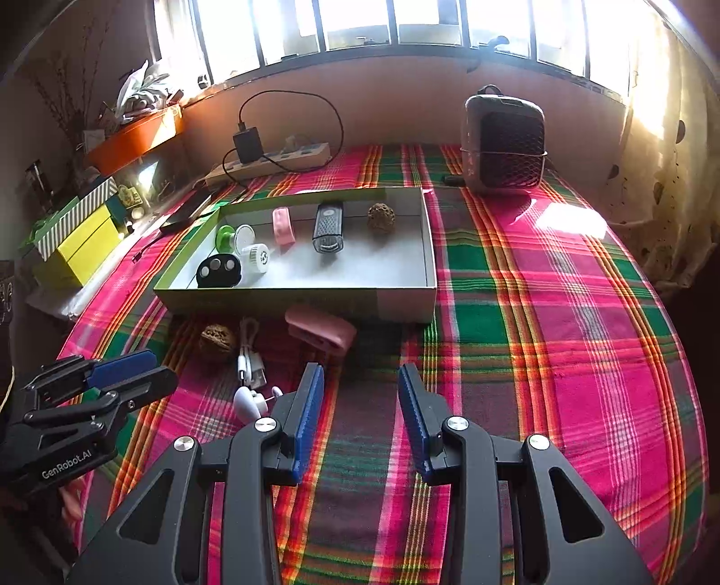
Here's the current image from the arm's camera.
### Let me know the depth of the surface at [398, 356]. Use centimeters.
about 17.7 centimeters

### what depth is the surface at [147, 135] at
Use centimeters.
about 36.9 centimeters

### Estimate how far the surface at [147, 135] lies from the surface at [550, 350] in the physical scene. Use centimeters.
about 71.9 centimeters

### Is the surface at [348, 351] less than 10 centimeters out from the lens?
no

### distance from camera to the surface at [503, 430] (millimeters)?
about 132 millimeters

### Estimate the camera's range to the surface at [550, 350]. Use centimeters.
about 16.0 centimeters

